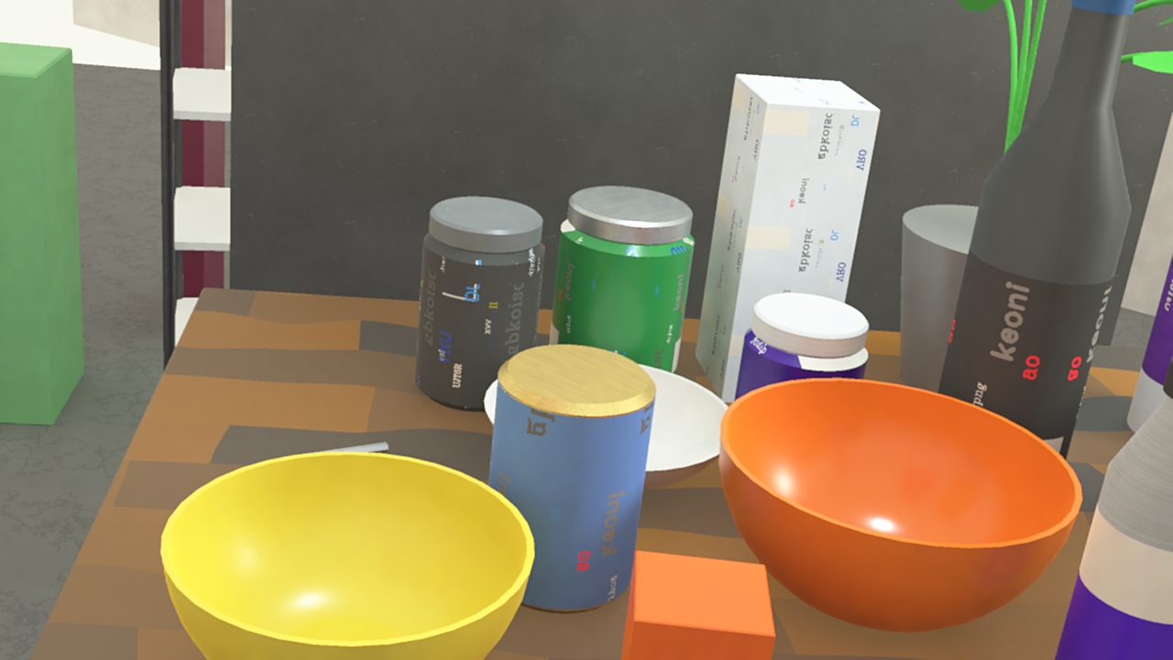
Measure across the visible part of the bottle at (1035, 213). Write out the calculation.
Physical size: about 7.4 cm
Opposite edges: (980, 199), (1124, 236)
Apparent size = sqrt((1124 - 980)^2 + (236 - 199)^2) = 149 px
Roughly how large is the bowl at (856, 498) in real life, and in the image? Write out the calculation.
Physical size: about 15.9 cm
Opposite edges: (719, 467), (1062, 547)
Apparent size = sqrt((1062 - 719)^2 + (547 - 467)^2) = 352 px
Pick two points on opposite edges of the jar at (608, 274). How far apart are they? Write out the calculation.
Physical size: about 8.3 cm
Opposite edges: (557, 267), (688, 285)
Apparent size = sqrt((688 - 557)^2 + (285 - 267)^2) = 132 px
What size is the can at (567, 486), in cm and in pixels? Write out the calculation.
Physical size: about 12.6 cm
Opposite edges: (557, 612), (580, 345)
Apparent size = sqrt((580 - 557)^2 + (612 - 345)^2) = 268 px
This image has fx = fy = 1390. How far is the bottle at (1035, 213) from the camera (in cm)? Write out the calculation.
Distance = focal length * physical size / apparent size = 1390 * 7.4 / 149 = 69.0 cm
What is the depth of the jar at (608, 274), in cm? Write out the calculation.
Distance = focal length * physical size / apparent size = 1390 * 8.3 / 132 = 87.4 cm
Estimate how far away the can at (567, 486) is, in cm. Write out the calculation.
Distance = focal length * physical size / apparent size = 1390 * 12.6 / 268 = 65.4 cm
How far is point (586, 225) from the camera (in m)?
0.849
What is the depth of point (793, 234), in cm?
85.7
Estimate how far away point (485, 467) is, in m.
0.782
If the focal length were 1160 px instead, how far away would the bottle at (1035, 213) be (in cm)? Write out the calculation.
Distance = focal length * physical size / apparent size = 1160 * 7.4 / 149 = 57.6 cm
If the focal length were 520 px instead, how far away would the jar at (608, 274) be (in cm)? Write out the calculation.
Distance = focal length * physical size / apparent size = 520 * 8.3 / 132 = 32.7 cm
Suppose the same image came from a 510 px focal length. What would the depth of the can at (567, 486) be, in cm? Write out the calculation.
Distance = focal length * physical size / apparent size = 510 * 12.6 / 268 = 24.0 cm
